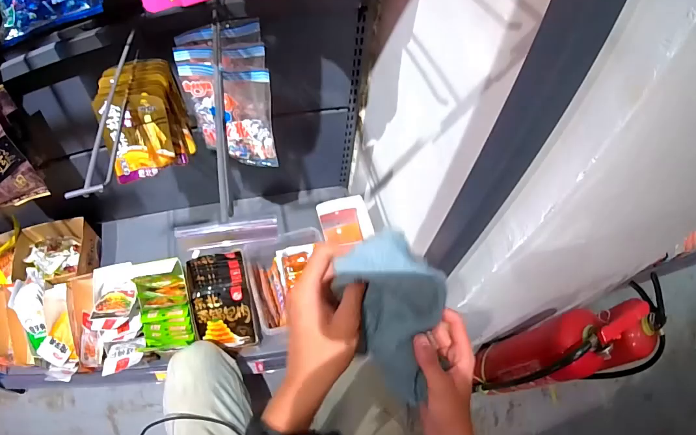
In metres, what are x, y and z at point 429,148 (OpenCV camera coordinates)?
(0.121, -0.103, 0.579)

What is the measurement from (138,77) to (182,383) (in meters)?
0.498

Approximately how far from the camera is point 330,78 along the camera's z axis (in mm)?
717

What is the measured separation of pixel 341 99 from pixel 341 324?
54.7 centimetres

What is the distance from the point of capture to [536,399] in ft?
2.977

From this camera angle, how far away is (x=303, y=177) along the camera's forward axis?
0.967 meters

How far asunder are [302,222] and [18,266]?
0.733m

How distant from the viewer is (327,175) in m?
0.984

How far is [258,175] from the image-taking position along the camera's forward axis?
0.918 meters

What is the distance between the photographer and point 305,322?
0.332m

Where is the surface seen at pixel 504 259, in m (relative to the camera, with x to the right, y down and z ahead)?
(0.173, 0.043, 0.415)

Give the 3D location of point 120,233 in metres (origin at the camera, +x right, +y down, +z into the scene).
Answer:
(-0.574, 0.031, 0.896)

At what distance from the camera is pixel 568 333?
61.2 cm

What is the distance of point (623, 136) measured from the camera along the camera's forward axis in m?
0.237

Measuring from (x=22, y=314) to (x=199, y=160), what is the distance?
0.550 meters

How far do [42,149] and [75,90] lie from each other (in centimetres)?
15.3

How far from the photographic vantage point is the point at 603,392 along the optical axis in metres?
0.942
